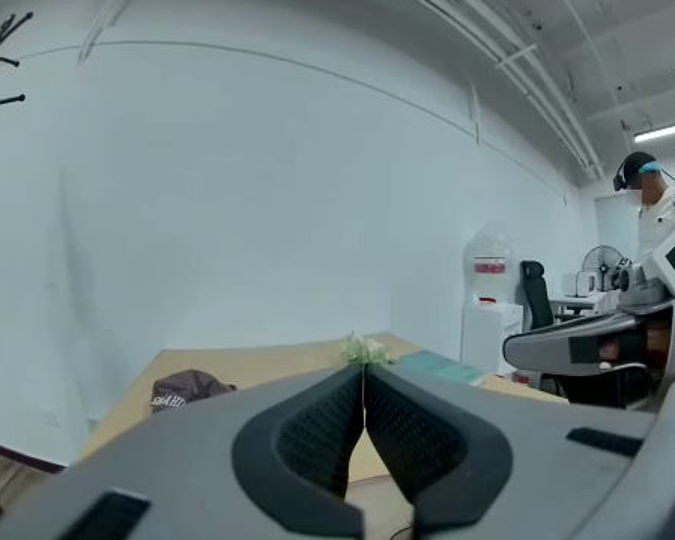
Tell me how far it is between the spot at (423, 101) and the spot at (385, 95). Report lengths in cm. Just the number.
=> 37.7
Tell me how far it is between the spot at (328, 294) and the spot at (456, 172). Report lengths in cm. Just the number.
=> 136.3
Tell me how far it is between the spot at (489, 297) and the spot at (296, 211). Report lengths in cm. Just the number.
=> 138.1
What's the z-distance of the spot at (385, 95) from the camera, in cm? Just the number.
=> 129.5
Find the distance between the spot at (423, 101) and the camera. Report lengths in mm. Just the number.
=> 1426
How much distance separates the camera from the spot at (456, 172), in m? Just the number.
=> 1.529
